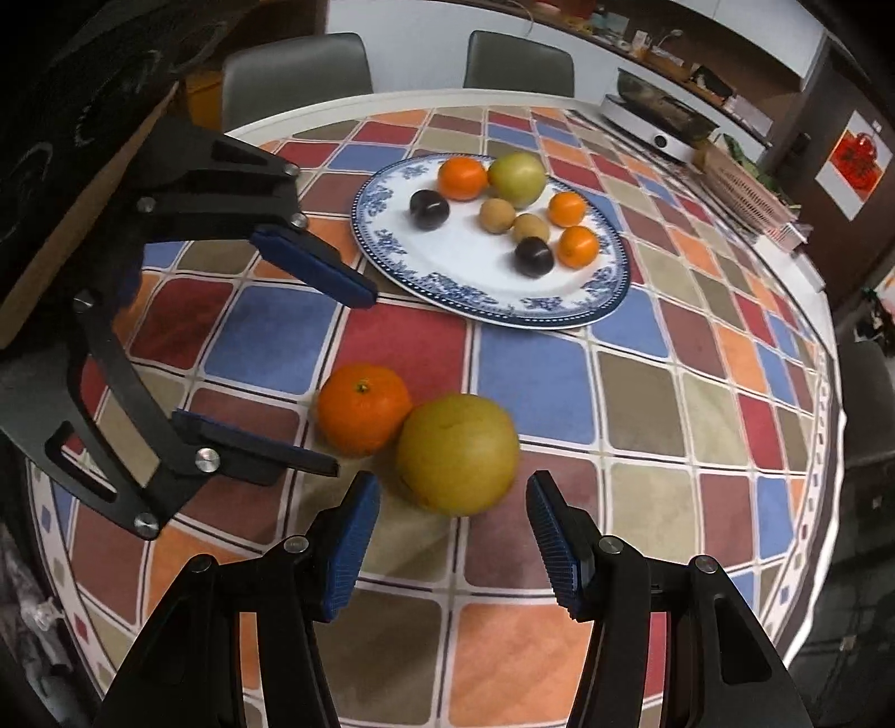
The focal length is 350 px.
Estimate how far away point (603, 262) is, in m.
0.24
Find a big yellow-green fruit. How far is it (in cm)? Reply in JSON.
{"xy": [458, 443], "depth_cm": 11.7}
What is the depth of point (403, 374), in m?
0.18
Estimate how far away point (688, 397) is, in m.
0.20
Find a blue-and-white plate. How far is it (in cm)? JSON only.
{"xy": [458, 266], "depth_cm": 21.4}
